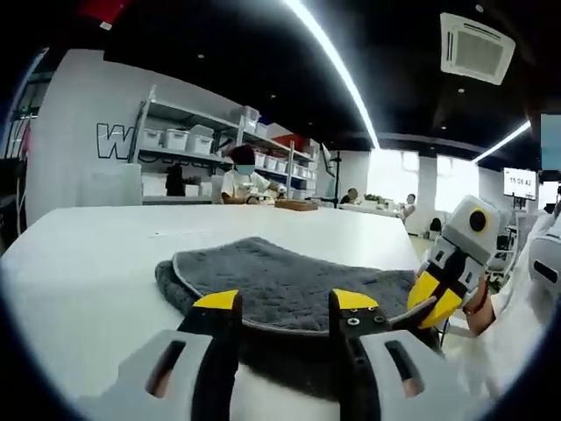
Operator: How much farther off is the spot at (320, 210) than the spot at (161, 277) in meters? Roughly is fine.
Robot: 1.3m
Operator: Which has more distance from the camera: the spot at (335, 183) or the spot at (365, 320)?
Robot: the spot at (335, 183)
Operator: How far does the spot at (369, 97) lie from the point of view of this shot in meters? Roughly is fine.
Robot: 2.9m
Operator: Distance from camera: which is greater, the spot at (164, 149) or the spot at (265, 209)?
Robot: the spot at (164, 149)
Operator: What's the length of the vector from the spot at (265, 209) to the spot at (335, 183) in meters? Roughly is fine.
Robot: 1.3m
